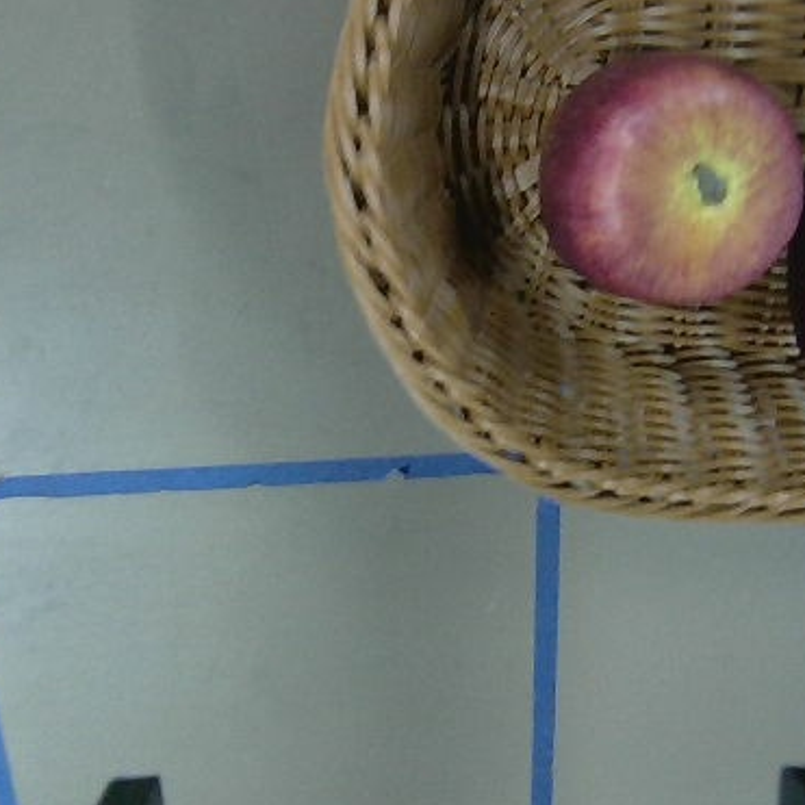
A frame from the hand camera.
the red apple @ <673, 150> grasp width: 7 cm
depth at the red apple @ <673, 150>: 28 cm
